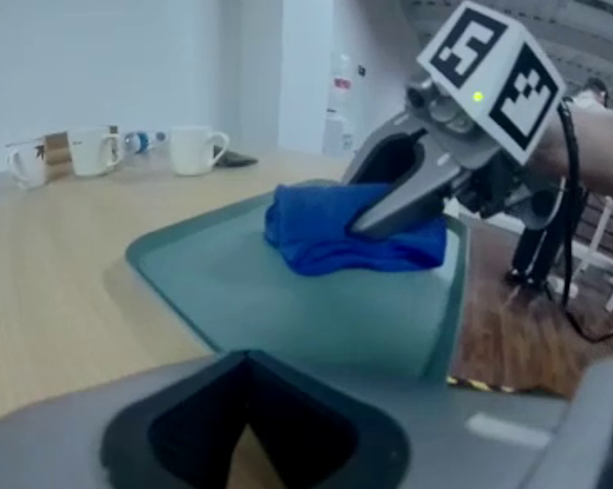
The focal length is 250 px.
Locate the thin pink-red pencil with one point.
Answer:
No thin pink-red pencil in view, so I can't say.
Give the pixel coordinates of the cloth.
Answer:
(334, 231)
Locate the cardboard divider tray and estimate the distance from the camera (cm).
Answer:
The camera can't see the cardboard divider tray from here.
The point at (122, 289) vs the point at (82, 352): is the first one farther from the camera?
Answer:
Yes.
